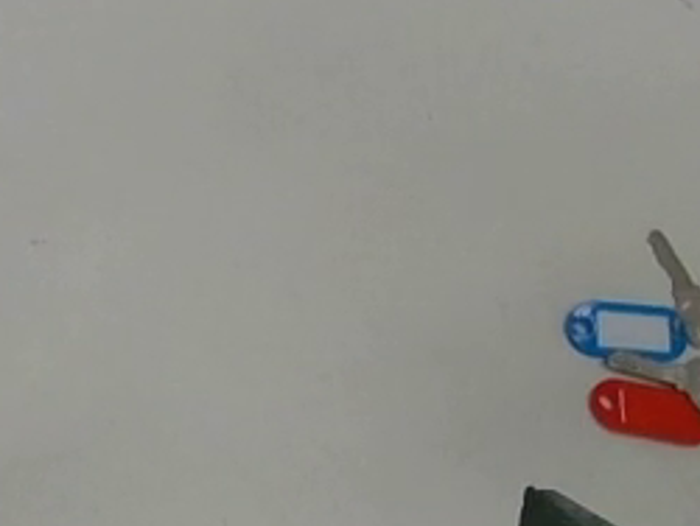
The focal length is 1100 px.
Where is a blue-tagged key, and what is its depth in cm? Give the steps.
Position in the image: (603, 325)
Edge pixels: (564, 327), (684, 332)
Size in pixels = sqrt((684 - 564)^2 + (332 - 327)^2) = 120 px
Physical size: about 4.9 cm
Depth = focal length * physical size / size in pixels = 1100 * 4.9 / 120 = 44.9 cm
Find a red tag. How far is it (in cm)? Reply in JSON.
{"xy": [648, 409], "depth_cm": 41.0}
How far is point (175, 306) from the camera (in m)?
0.40
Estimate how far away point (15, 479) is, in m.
0.37
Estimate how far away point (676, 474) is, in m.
0.40
